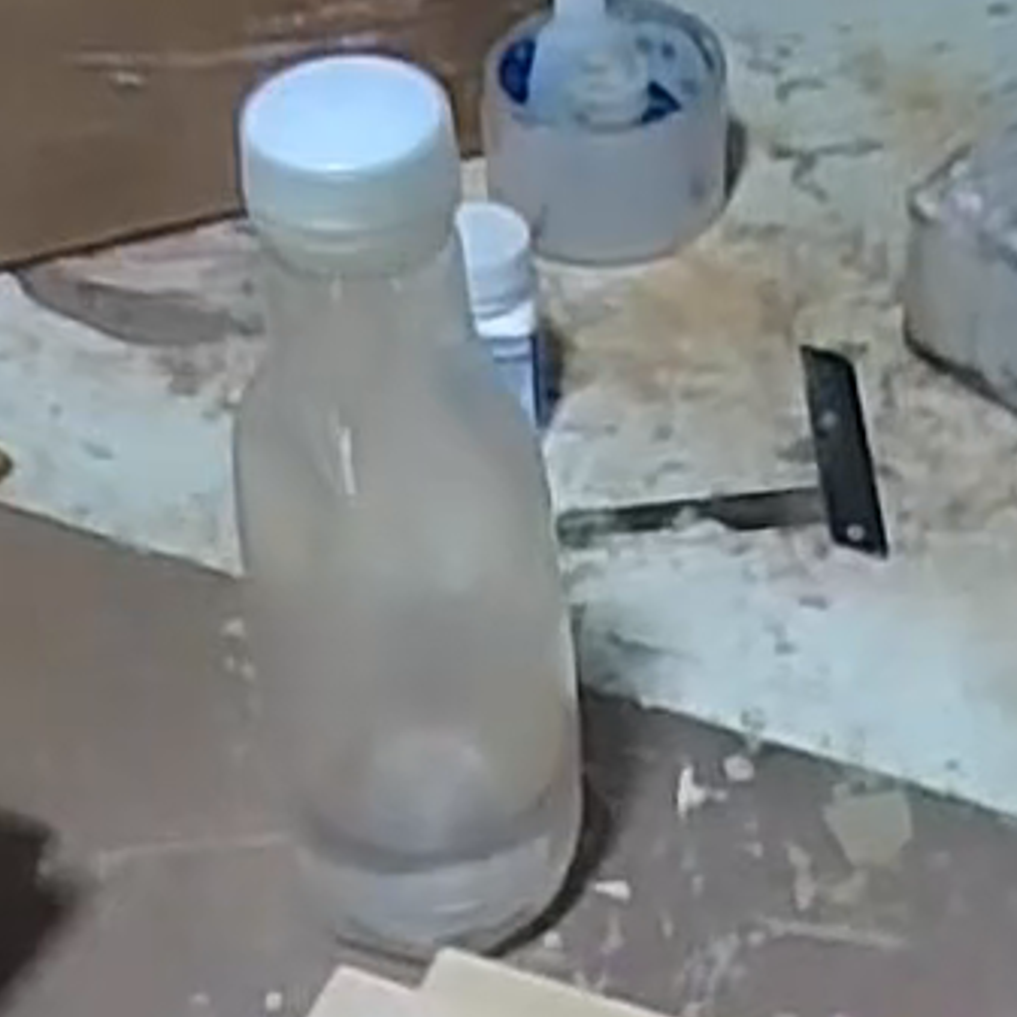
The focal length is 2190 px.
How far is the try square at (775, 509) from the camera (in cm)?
71.0
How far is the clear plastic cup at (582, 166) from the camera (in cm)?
76.7
